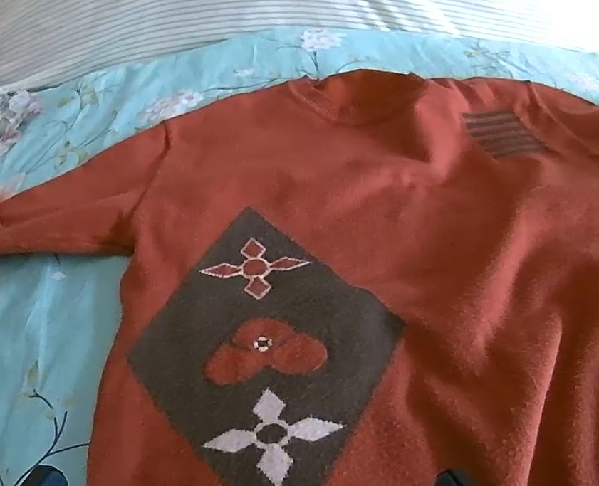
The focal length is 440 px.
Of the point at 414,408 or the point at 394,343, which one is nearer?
the point at 414,408

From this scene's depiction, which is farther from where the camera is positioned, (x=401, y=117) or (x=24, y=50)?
(x=24, y=50)

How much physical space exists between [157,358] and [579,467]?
0.259 metres

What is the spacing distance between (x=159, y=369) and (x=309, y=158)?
244 mm

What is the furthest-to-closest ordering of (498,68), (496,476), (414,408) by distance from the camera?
1. (498,68)
2. (414,408)
3. (496,476)

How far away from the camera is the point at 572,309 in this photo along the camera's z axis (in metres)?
0.254

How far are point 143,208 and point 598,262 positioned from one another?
0.356 meters

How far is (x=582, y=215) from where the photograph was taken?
31.7cm

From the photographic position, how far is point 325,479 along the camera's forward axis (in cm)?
19.0

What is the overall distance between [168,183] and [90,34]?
39.7 cm

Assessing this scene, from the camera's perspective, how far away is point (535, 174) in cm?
35.9

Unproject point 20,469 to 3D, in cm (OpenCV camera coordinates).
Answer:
(-16.9, 13.0, 20.0)

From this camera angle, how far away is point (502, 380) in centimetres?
22.3

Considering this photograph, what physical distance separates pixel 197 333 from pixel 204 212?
0.380 ft

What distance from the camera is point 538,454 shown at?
7.73 inches

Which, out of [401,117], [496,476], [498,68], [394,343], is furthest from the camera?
[498,68]

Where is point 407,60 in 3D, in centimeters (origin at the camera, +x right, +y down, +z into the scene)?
(15.3, -26.2, 57.4)

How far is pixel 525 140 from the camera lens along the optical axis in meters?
0.424

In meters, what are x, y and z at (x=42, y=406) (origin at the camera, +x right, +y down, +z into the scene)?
(-0.167, 0.100, 0.236)

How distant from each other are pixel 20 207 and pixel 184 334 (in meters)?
0.293

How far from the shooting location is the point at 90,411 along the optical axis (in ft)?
0.766

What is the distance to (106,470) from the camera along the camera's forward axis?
195 millimetres

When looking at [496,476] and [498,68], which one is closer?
[496,476]
